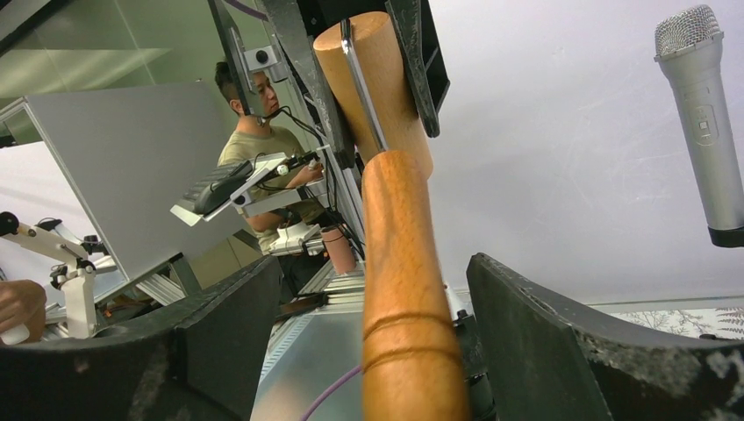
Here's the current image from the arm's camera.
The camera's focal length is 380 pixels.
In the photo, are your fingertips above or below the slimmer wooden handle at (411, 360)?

The fingertips appear above the slimmer wooden handle at (411, 360) in the photo.

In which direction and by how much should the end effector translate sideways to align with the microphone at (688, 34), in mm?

It's 274 millimetres right.

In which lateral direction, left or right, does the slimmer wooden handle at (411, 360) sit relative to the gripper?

Going by the photo, right.

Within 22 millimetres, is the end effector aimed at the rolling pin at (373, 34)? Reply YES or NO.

NO

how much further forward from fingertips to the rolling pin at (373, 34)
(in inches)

Still 3.6 inches.

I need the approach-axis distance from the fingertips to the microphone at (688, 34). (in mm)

Roughly 251 millimetres.

